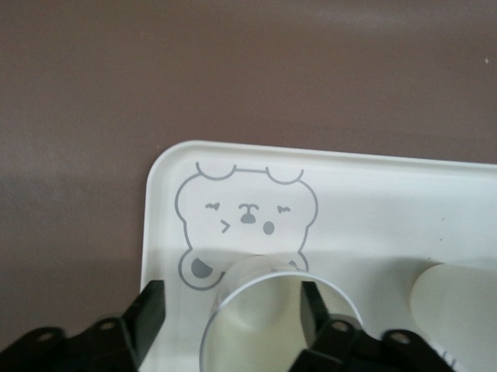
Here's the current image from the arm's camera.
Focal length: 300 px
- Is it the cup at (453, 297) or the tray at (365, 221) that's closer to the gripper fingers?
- Looks like the tray.
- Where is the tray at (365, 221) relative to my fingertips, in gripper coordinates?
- The gripper should go 9.7 cm to the right, 3.2 cm up and 6.7 cm forward.
